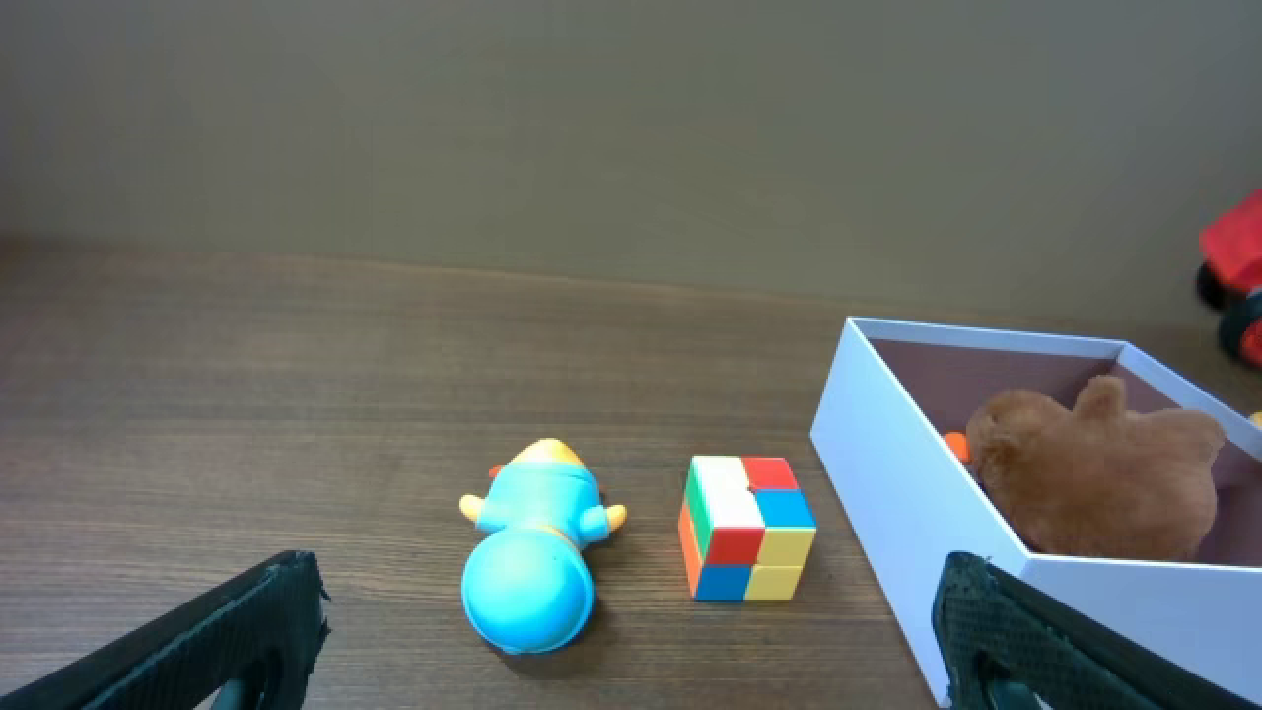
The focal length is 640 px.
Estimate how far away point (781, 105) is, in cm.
55.4
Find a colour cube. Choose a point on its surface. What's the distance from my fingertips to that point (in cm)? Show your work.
Where the fingertips would meet: pixel (626, 583), depth ≈ 9.5 cm
Colour cube: pixel (746, 523), depth ≈ 28.1 cm
Ahead = object depth − fingertip depth = 28.1 − 9.5 = 18.6 cm
Right of the fingertips ≈ 5.1 cm
Down from the fingertips ≈ 3.9 cm
Distance = √(ahead² + right² + down²) = √(18.6² + 5.1² + 3.9²) = 19.7 cm
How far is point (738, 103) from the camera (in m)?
0.55
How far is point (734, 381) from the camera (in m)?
0.48
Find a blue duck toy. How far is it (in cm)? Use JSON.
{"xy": [527, 590], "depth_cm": 24.7}
